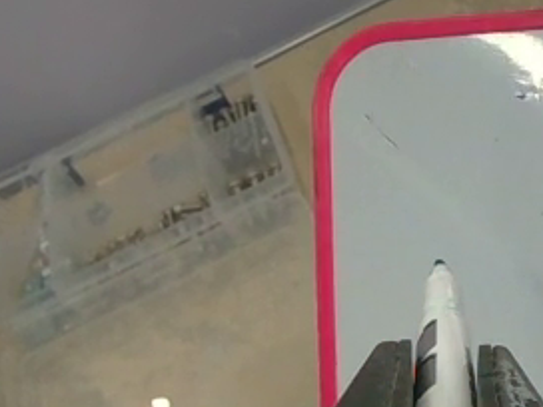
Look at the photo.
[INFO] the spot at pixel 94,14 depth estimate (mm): 691
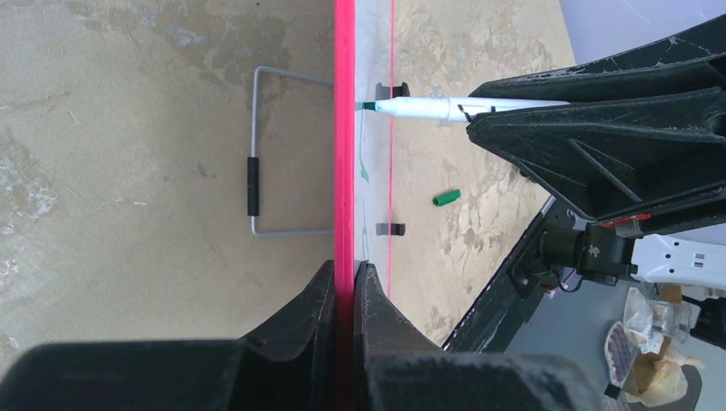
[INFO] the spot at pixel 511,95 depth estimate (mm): 145
